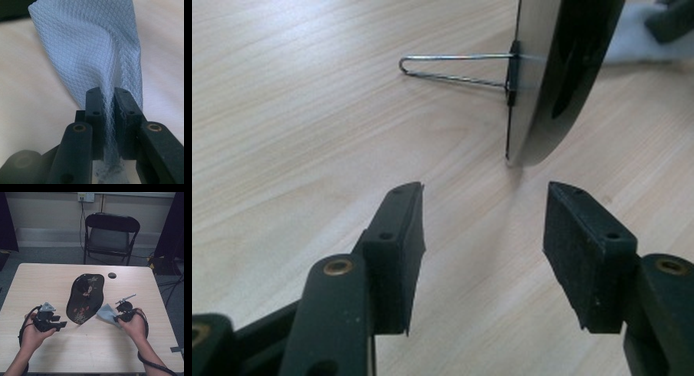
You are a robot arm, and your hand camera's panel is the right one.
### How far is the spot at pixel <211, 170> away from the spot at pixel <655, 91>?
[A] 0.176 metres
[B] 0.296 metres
[B]

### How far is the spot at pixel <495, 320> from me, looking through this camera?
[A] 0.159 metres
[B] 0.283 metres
[A]

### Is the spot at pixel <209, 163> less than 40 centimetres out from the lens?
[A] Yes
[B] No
[A]

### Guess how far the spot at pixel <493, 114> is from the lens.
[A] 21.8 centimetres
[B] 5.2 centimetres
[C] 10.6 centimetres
[A]

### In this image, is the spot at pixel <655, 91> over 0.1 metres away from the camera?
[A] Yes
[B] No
[A]

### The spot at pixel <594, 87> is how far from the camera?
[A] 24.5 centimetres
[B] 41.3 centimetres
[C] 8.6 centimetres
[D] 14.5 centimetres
[A]

